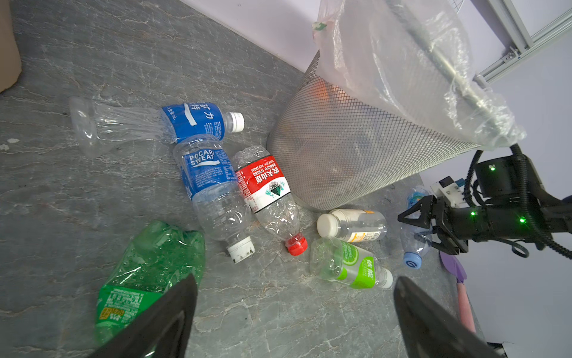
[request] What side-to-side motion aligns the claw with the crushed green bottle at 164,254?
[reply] Roughly 12.9 centimetres left for the crushed green bottle at 164,254.
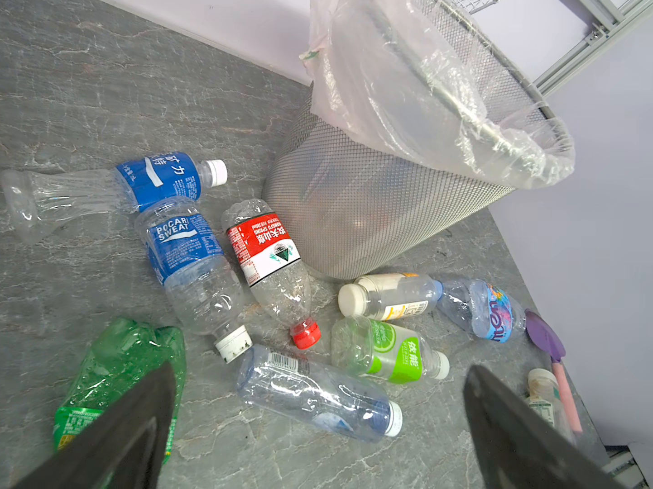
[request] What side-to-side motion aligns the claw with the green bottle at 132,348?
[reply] Roughly 14.4 centimetres left for the green bottle at 132,348.
